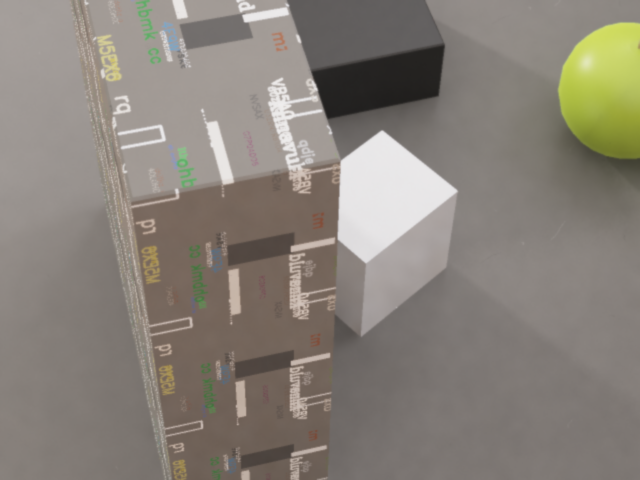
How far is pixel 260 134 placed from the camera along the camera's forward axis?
39.7cm

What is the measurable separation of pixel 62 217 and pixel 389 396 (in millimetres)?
188

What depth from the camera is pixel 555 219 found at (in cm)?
72.9

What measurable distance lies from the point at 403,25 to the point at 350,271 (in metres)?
0.158

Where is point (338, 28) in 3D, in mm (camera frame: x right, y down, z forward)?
(9, -108, 747)

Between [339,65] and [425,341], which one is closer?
[425,341]

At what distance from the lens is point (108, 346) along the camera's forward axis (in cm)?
68.3

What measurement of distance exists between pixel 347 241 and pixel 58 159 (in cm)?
18.3

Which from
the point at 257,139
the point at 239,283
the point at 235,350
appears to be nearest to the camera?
the point at 257,139

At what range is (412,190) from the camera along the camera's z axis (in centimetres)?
66.2

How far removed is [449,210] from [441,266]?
0.149 feet

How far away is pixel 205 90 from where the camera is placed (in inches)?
15.97

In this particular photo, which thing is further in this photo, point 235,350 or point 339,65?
point 339,65

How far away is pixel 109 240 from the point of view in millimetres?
718

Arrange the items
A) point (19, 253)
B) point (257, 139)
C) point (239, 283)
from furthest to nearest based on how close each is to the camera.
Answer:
1. point (19, 253)
2. point (239, 283)
3. point (257, 139)

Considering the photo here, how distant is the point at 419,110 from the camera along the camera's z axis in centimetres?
77.0

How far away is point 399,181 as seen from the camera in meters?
0.664

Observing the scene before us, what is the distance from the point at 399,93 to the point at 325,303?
0.332 metres

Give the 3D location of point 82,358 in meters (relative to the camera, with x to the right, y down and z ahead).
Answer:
(-0.110, 0.055, 0.679)

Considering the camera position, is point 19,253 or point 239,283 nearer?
point 239,283

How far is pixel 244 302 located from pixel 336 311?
258 mm

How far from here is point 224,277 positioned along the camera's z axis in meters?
0.423

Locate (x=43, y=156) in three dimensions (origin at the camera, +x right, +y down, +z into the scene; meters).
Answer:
(-0.141, -0.043, 0.748)
